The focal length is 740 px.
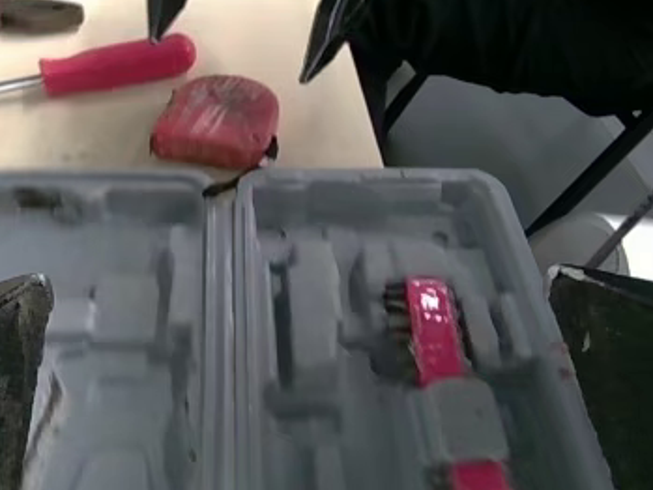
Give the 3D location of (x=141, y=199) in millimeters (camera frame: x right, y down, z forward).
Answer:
(-79, -20, 310)

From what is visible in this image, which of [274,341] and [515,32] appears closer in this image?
[274,341]

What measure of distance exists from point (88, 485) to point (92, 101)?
222 mm

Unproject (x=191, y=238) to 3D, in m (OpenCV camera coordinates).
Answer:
(-0.054, -0.003, 0.293)

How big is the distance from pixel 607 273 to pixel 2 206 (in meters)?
0.266

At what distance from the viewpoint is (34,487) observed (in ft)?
0.718

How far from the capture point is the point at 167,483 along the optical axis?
0.227 m

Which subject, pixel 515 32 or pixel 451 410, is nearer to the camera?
pixel 451 410

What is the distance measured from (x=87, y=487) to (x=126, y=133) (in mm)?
193

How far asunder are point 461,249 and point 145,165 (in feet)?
0.495

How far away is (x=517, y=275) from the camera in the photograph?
298 millimetres

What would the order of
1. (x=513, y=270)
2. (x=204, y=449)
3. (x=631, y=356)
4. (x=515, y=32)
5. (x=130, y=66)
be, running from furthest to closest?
(x=515, y=32) > (x=130, y=66) > (x=513, y=270) > (x=204, y=449) > (x=631, y=356)

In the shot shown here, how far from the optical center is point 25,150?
0.343 m

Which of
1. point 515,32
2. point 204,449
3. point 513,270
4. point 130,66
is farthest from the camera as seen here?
point 515,32

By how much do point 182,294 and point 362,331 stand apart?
0.069m

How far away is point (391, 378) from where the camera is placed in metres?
0.267

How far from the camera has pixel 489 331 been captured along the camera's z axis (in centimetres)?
28.0

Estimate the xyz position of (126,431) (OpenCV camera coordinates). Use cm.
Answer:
(-6.5, 6.1, 23.7)

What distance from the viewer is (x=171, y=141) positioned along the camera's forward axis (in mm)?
342

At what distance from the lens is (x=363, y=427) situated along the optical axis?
25.3 centimetres

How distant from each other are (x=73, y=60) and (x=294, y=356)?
0.714 ft

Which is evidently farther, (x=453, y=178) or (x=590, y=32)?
(x=590, y=32)

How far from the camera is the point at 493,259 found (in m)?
0.309
